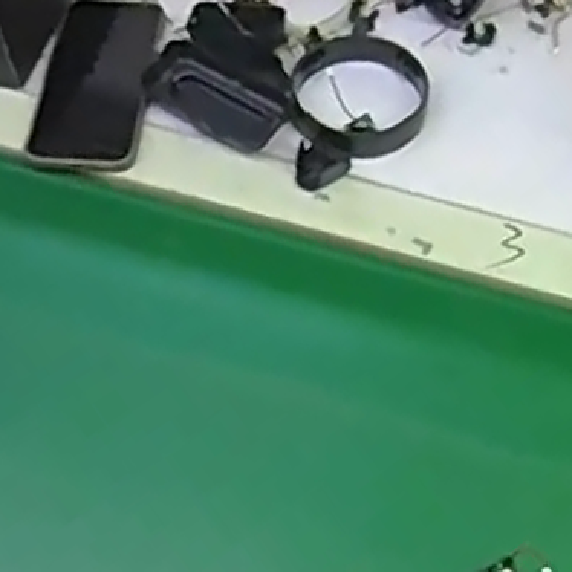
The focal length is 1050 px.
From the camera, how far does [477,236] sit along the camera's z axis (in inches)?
27.79

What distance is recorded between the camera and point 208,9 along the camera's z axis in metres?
0.791

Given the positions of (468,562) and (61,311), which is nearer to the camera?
(468,562)

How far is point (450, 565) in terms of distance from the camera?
0.587m

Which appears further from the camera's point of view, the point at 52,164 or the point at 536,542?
the point at 52,164

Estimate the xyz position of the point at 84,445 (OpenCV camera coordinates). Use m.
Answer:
(-0.122, 0.097, 0.655)

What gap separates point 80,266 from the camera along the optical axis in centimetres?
70.9

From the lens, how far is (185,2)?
0.829m

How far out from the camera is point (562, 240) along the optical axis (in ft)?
2.300

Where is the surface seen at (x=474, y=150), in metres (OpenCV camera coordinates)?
(0.137, -0.098, 0.748)

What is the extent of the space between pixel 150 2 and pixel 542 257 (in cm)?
36.5

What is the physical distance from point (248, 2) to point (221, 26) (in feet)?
0.094

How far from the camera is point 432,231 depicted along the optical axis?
0.710 metres

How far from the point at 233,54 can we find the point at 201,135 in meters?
0.070

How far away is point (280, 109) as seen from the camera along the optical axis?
749 millimetres

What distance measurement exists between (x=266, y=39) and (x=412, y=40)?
11.5 centimetres

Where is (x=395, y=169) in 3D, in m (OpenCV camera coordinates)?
(0.077, -0.083, 0.735)

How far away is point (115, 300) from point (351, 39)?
27.3 centimetres

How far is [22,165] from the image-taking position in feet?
2.459

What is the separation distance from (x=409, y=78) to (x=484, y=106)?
0.196ft
